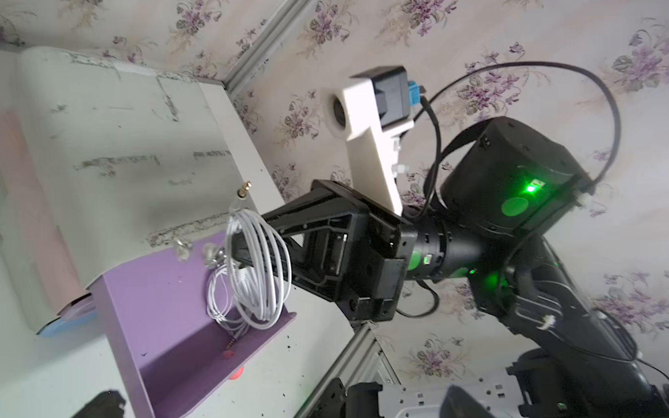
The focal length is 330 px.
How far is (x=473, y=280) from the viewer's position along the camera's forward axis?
28.1 centimetres

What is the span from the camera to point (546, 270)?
274mm

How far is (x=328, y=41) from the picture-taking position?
2.724ft

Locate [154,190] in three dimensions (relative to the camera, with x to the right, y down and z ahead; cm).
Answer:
(-16.5, -1.6, 28.1)

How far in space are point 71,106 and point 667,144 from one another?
0.859 meters

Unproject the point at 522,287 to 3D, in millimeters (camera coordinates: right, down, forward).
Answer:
(138, 56, 273)

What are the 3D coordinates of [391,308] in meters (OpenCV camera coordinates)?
(0.036, 0.062, 0.228)

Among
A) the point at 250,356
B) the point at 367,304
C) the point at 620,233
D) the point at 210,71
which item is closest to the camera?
the point at 367,304

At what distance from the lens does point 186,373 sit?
1.034ft

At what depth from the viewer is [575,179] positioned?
23.9cm

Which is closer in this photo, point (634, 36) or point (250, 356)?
point (250, 356)

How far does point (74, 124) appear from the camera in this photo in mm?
245

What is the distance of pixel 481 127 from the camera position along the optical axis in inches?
10.52

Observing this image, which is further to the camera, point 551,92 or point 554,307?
point 551,92

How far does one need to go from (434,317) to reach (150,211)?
73.8cm

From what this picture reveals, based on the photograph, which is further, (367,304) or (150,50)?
(150,50)

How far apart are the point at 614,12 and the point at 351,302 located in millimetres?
713

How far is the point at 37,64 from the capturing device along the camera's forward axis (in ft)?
0.796

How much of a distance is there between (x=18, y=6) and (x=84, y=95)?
37.9cm

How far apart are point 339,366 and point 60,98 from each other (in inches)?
26.98

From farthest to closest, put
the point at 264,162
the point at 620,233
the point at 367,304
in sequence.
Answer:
the point at 264,162, the point at 620,233, the point at 367,304

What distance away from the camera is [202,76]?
2.814ft

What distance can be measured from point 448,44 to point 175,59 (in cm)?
60.9
